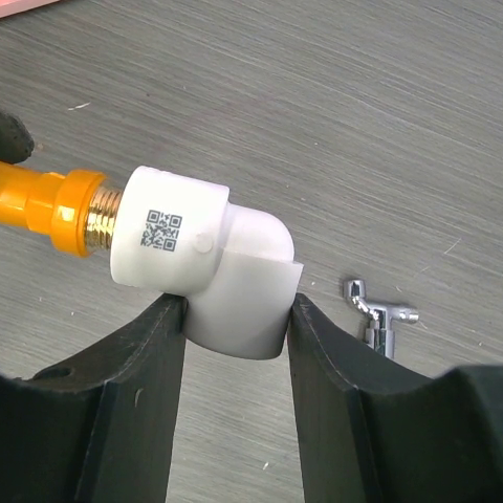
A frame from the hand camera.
Should a planner that only sees the right half of the picture be able to grasp the orange tap? Format: JSON
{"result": "no"}
Would the claim 'the white fitting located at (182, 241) sits to the left of the orange tap from the camera's view' be accurate? Format: JSON
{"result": "no"}
